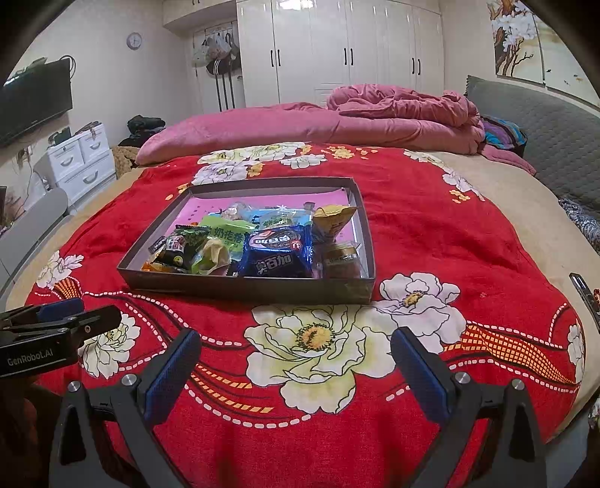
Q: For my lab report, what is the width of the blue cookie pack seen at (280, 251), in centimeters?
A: 6.3 centimeters
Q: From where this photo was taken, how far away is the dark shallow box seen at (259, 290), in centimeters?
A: 20.9 centimeters
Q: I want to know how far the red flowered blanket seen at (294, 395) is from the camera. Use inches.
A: 5.7 inches
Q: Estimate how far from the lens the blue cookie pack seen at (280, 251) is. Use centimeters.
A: 20.3 centimeters
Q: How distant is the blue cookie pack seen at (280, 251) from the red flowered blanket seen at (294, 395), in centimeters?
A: 12.0 centimeters
